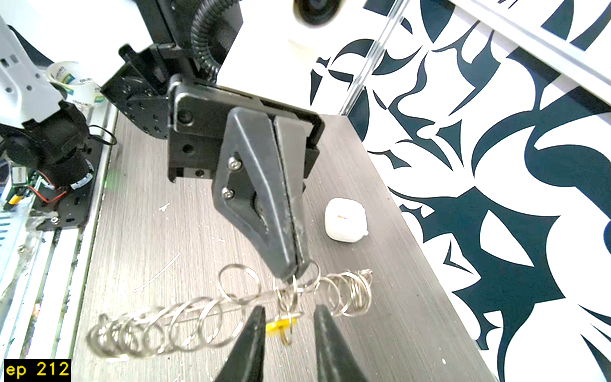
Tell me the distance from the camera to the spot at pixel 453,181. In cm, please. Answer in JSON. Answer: {"estimate_cm": 53.4}
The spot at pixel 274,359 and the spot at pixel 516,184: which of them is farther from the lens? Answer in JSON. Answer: {"estimate": "spot at pixel 516,184"}
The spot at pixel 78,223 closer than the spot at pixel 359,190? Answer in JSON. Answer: {"estimate": true}
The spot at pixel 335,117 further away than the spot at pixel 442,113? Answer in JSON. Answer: {"estimate": true}
